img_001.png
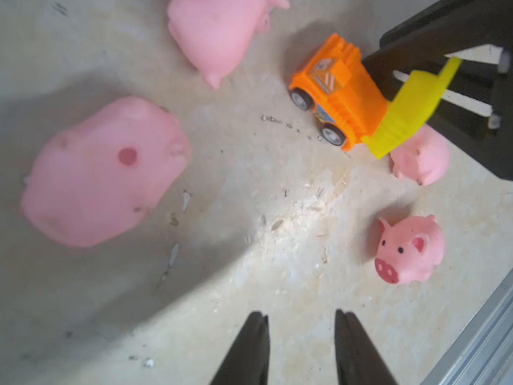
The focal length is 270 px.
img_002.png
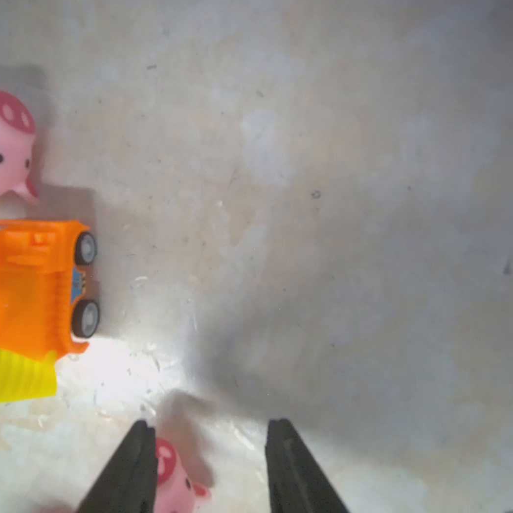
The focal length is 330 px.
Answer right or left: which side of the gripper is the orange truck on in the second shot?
left
